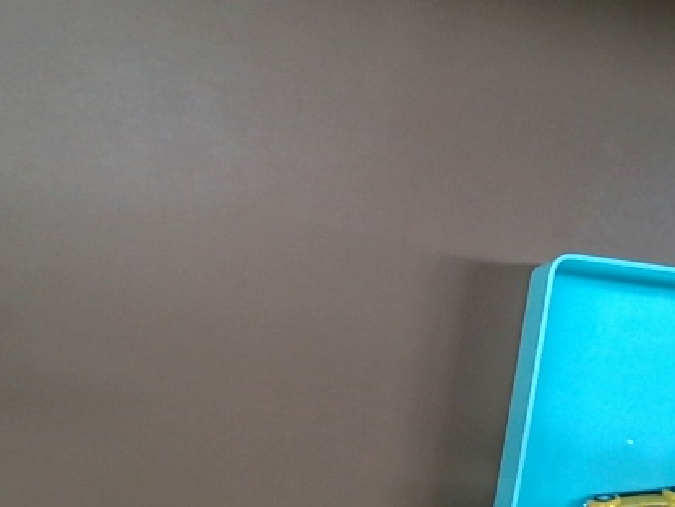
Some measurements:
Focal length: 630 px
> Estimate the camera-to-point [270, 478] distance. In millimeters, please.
Approx. 578 mm
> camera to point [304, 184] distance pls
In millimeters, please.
Approx. 577 mm
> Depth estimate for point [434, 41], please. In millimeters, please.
Approx. 568 mm
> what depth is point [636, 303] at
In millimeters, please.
Approx. 550 mm
